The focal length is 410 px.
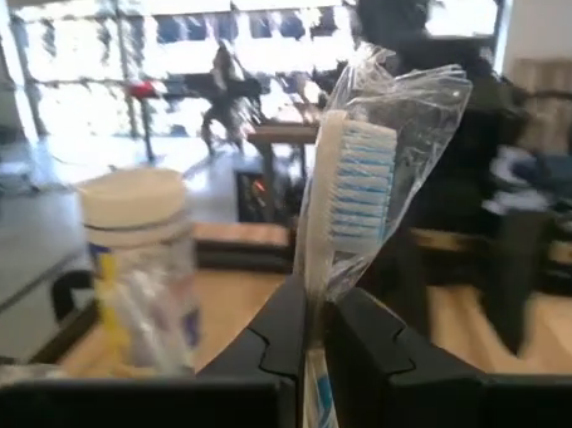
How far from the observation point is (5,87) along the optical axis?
13.317ft

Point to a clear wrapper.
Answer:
[347, 162]

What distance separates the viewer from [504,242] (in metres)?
0.20

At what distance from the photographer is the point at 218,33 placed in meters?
4.17

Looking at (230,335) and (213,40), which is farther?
(213,40)

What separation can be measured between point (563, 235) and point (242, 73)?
13.806 feet

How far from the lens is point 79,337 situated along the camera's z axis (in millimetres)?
507

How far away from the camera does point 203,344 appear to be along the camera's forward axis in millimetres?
491

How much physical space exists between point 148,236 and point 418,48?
27.9 cm

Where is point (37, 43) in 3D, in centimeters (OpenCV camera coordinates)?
(-274.4, -188.3, 439.4)

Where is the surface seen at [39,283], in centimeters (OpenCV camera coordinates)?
(-144.0, 40.4, 232.9)

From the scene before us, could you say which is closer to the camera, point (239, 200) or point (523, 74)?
point (239, 200)

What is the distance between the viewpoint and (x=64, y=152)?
4582 mm

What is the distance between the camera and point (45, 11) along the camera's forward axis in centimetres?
428.0

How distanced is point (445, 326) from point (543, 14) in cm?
451.8

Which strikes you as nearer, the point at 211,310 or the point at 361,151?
the point at 361,151

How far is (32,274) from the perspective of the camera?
95.47 inches

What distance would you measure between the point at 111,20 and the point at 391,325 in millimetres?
5058
